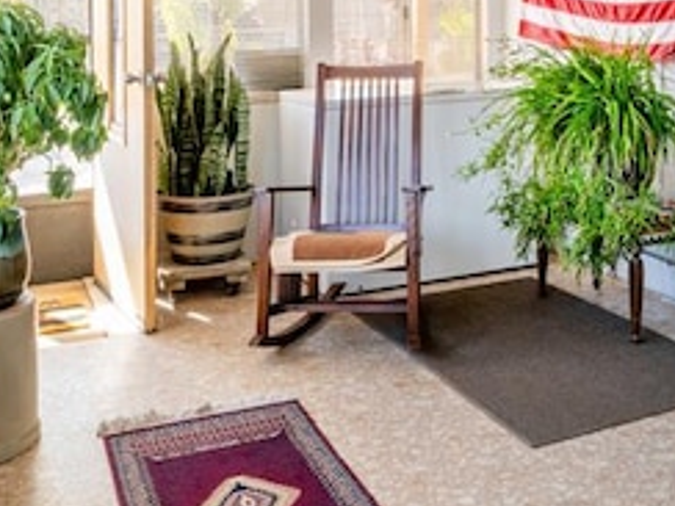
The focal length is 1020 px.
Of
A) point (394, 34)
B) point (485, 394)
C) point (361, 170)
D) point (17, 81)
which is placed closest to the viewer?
point (17, 81)

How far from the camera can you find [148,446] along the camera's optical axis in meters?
3.36

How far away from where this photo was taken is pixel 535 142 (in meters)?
4.41

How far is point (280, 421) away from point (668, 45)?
2542mm

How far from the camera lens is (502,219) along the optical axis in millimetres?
5343

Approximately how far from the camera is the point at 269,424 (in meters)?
3.53

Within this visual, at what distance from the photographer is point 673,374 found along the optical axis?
12.6 feet

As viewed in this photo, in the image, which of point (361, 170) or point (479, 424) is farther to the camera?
point (361, 170)

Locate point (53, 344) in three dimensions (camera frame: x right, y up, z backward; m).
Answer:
(-1.22, -0.40, -4.50)

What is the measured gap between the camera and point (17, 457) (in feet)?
10.7

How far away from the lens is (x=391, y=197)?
4.79 meters

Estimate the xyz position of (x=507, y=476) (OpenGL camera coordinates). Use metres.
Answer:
(0.52, -0.68, -3.03)

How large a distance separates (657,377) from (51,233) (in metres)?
3.30

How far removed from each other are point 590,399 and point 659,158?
4.49 feet

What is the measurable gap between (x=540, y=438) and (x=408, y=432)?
0.44m

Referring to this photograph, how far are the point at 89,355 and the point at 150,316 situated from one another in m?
0.37

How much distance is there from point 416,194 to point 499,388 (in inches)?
35.8

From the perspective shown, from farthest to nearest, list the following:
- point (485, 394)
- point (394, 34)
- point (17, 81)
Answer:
point (394, 34), point (485, 394), point (17, 81)

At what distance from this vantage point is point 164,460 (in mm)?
3251

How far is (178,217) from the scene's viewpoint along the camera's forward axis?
5.12m

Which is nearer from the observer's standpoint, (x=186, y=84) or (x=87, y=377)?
(x=87, y=377)

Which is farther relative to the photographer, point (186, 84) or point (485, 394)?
point (186, 84)

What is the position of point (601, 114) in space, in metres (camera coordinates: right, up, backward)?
(1.09, 0.57, -4.19)
